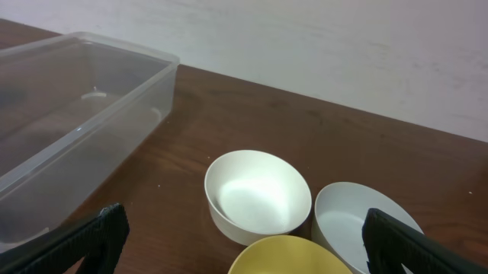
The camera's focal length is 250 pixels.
What's the z-distance of the container located at (87, 83) from the camera? Reply in plain English.
=> About 0.427 m.
What is the yellow cup's position relative to the fingertips, in the tool frame? Reply in plain English.
=> The move is 0.039 m to the right, 0.128 m down and 0.094 m forward.
does the gripper need to shift right to line up with the container located at (87, 83)
Answer yes or no.
=> no
Does reaching the white bowl located at (256, 187) mean moving the hand left or right? Reply in plain English.
=> It's right for the white bowl located at (256, 187).
what depth is the white bowl located at (256, 187) at
Reply in plain English.
=> It's about 0.325 m away.
